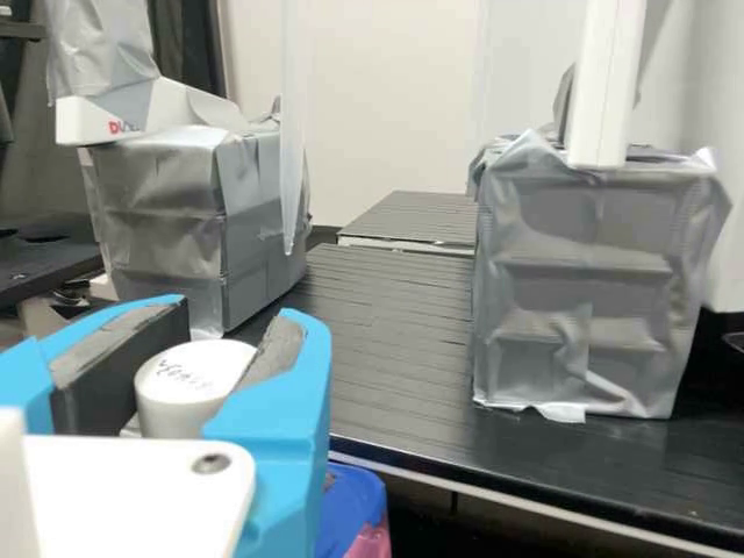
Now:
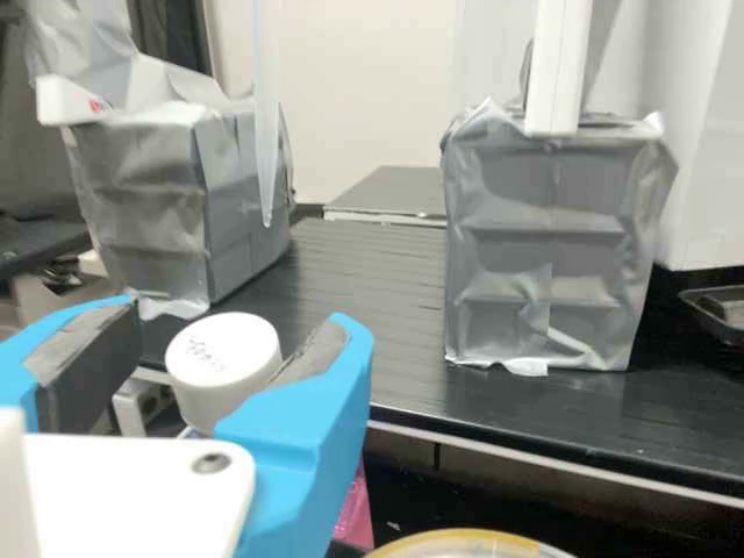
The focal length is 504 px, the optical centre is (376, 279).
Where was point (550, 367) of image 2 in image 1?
[587, 414]
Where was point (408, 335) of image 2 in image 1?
[432, 372]
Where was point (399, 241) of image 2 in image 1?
[417, 269]
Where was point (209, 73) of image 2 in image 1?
[225, 95]
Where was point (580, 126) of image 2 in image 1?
[627, 159]
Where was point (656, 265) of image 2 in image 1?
[703, 308]
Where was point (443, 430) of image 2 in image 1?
[471, 481]
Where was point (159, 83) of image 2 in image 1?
[180, 105]
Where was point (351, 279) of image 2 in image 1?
[369, 309]
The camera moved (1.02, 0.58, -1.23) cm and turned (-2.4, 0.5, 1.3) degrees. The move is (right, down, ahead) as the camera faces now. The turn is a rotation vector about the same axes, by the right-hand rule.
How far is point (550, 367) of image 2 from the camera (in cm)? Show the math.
Match in image 1: (587, 414)
Lens distortion: small
Corrected for the turn = (587, 414) rotated by (2.4, -0.5, -1.3) degrees = (582, 386)
Shift in x = 582 - 550 = 32 px
Pixels from centre = 582 - 376 = 206 px
Depth = (focal length * move right - pixels from centre * move ahead) / shift = (504 * 1.02 - 206 * (-1.23)) / 32 = (514.08 - (-253.38)) / 32 = 767.46 / 32 = 24.0 cm
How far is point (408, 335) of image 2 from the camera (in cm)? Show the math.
Match in image 1: (432, 372)
Lens distortion: small
Corrected for the turn = (432, 372) rotated by (2.4, -0.5, -1.3) degrees = (429, 349)
Shift in x = 429 - 408 = 21 px
Pixels from centre = 429 - 376 = 53 px
Depth = (focal length * move right - pixels from centre * move ahead) / shift = (504 * 1.02 - 53 * (-1.23)) / 21 = (514.08 - (-65.19)) / 21 = 579.27 / 21 = 27.6 cm
